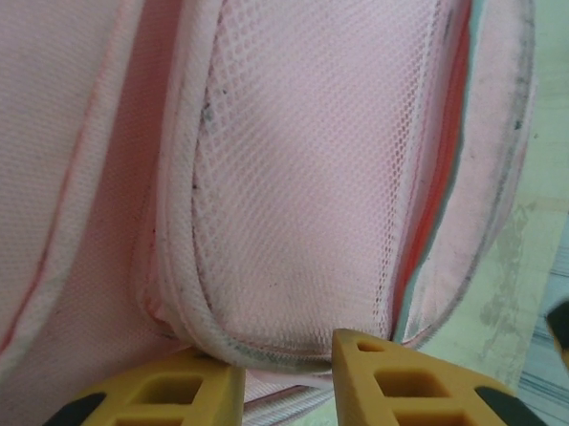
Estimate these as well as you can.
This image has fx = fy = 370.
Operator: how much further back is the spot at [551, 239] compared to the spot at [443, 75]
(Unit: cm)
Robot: 42.2 cm
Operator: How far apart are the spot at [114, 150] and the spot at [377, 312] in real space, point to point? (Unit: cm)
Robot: 8.3 cm
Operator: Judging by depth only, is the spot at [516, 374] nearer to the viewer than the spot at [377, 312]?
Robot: No
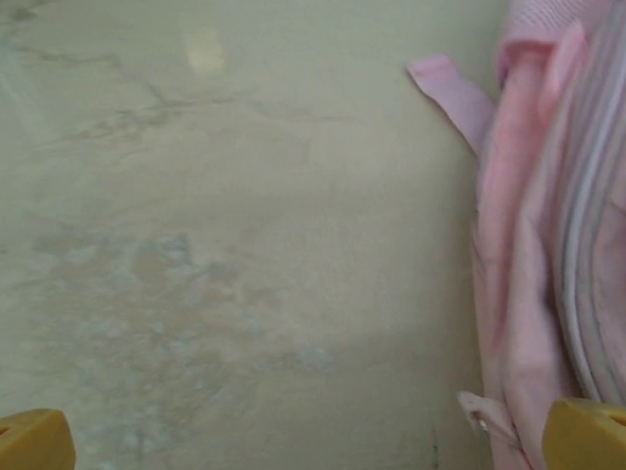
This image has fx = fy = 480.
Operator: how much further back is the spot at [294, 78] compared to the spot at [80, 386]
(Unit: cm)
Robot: 10.3 cm
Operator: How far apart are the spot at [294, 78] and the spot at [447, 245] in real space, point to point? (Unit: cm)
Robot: 13.7 cm
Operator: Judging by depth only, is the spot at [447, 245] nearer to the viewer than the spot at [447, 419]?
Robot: No
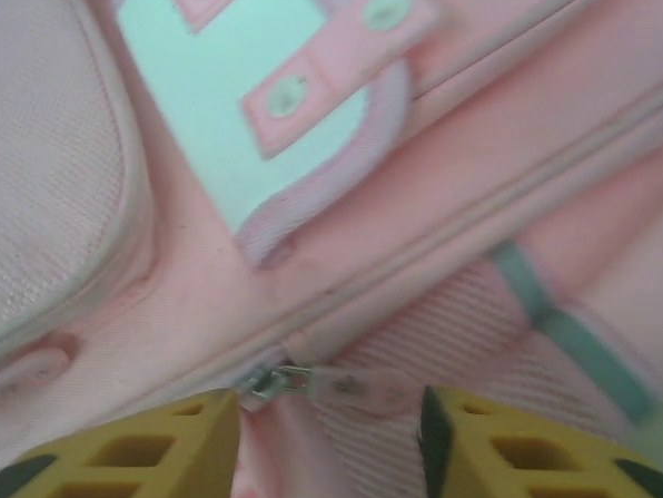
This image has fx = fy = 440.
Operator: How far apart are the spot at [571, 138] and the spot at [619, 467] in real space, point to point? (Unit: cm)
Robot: 8.1 cm
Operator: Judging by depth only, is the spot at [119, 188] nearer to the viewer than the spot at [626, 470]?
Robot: No
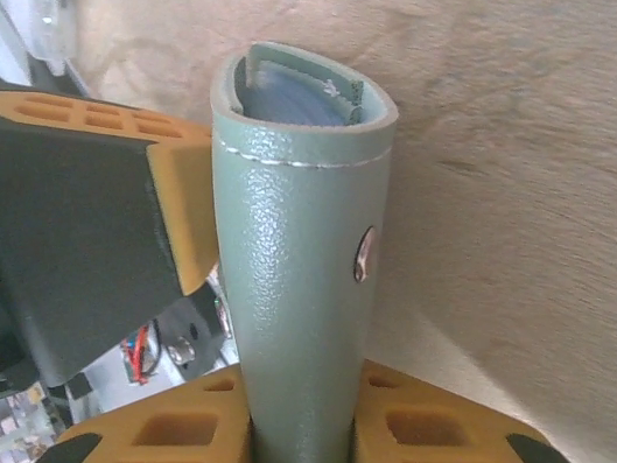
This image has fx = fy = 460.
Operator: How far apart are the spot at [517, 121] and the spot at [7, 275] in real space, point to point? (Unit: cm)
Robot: 9.5 cm
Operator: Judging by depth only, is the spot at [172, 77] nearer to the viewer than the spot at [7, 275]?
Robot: No
